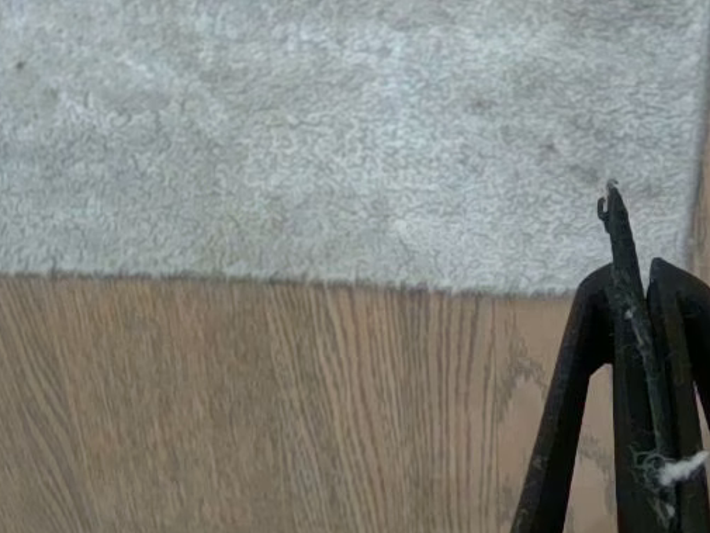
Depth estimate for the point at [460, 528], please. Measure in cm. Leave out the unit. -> 55.6
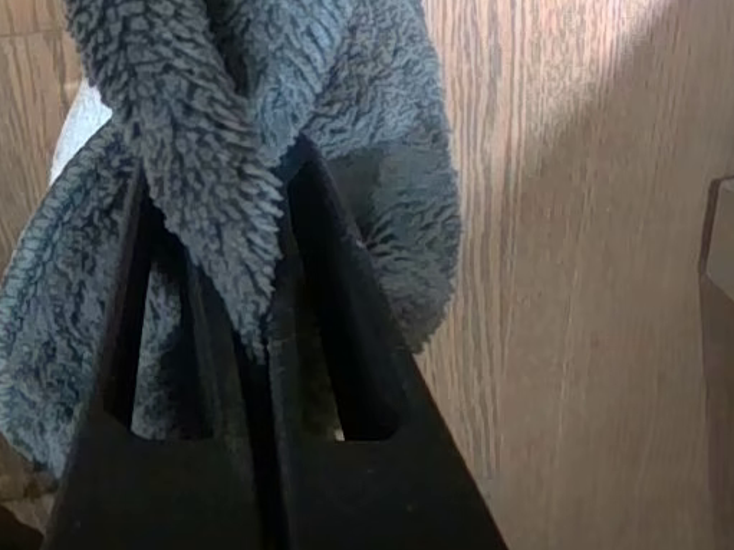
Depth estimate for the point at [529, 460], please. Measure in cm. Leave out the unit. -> 62.5
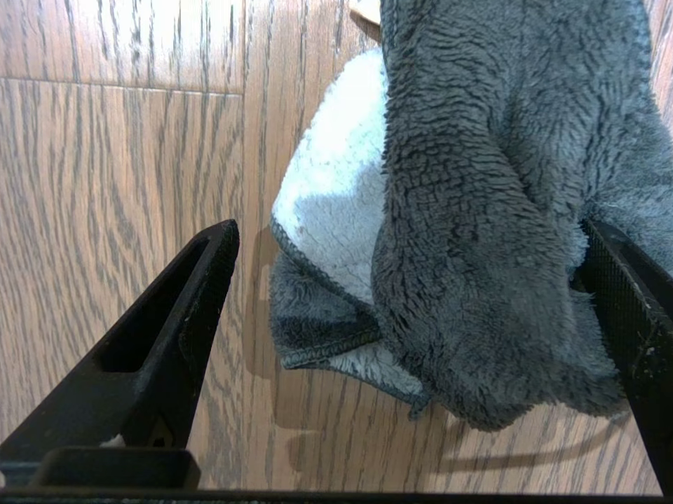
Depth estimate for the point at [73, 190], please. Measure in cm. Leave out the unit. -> 17.8
